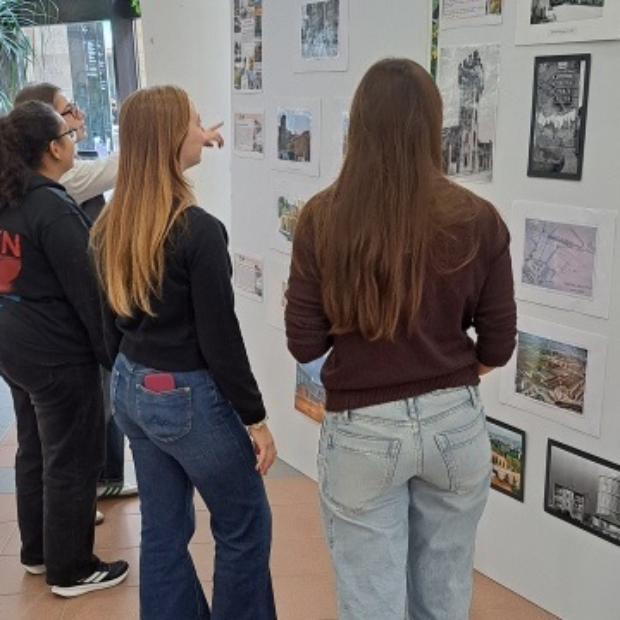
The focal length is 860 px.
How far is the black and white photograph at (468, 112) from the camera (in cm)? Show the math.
Opposite edges: (470, 44), (462, 178)
True size ≈ 37.6 cm
Apparent size = sqrt((470 - 462)^2 + (178 - 44)^2) = 134 px
Depth = focal length * true size / apparent size = 860 * 37.6 / 134 = 241.3 cm
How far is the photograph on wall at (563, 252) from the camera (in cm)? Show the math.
Opposite edges: (562, 205), (562, 310)
True size ≈ 26.9 cm
Apparent size = 310 - 205 = 105 px
Depth = focal length * true size / apparent size = 860 * 26.9 / 105 = 220.3 cm
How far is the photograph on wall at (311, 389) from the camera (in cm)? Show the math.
Opposite edges: (316, 359), (315, 423)
True size ≈ 24.7 cm
Apparent size = sqrt((316 - 315)^2 + (423 - 359)^2) = 64 px
Depth = focal length * true size / apparent size = 860 * 24.7 / 64 = 331.9 cm
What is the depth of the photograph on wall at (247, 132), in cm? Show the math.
Opposite edges: (248, 112), (248, 156)
True size ≈ 17.3 cm
Apparent size = 156 - 112 = 44 px
Depth = focal length * true size / apparent size = 860 * 17.3 / 44 = 338.1 cm
